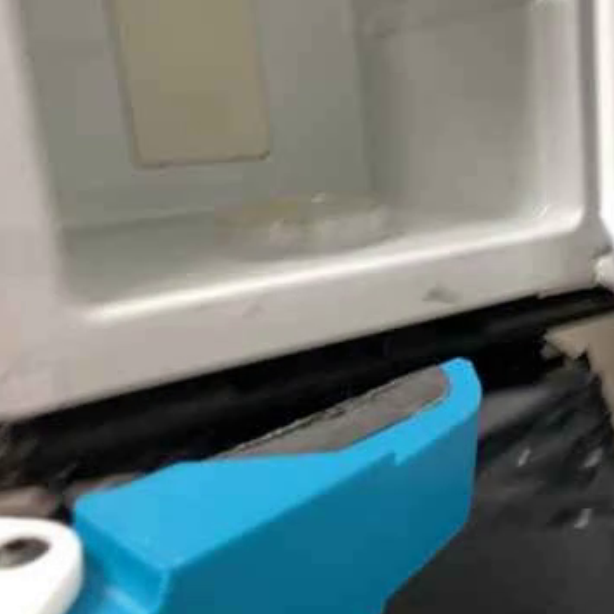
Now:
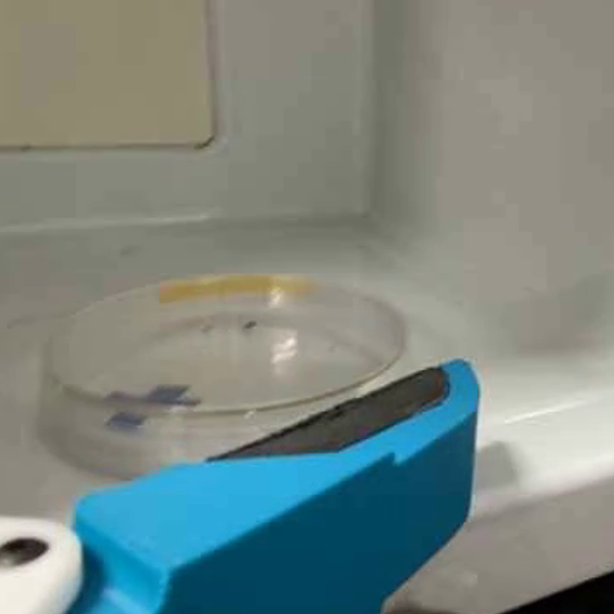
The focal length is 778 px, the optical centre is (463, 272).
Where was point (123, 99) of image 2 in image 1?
[216, 131]
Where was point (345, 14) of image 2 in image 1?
[343, 66]
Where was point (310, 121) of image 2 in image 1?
[329, 135]
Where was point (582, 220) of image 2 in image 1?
[497, 150]
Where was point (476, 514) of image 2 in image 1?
[458, 256]
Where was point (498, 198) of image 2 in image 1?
[453, 153]
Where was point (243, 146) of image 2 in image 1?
[289, 154]
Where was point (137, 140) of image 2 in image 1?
[226, 157]
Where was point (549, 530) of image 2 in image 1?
[493, 269]
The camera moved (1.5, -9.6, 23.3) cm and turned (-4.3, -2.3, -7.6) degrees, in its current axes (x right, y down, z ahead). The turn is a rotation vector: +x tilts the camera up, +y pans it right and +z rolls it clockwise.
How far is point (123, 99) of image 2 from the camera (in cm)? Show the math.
Match in image 1: (216, 131)
Lens distortion: small
Without the rotation = (216, 131) rotated by (4.3, 2.3, 7.6) degrees = (270, 42)
Disparity in x = 270 - 123 = 147 px
Pixels from centre = 270 - 463 = -193 px
Depth = (focal length * move right - pixels from centre * move ahead) / disparity = (778 * 1.5 - (-193) * 23.3) / 147 = (1167 - (-4496.9)) / 147 = 5663.9 / 147 = 38.5 cm
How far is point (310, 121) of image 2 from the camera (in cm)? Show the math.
Match in image 1: (329, 135)
Lens distortion: small
Without the rotation = (329, 135) rotated by (4.3, 2.3, 7.6) degrees = (382, 60)
Disparity in x = 382 - 310 = 72 px
Pixels from centre = 382 - 463 = -81 px
Depth = (focal length * move right - pixels from centre * move ahead) / disparity = (778 * 1.5 - (-81) * 23.3) / 72 = (1167 - (-1887.3)) / 72 = 3054.3 / 72 = 42.4 cm
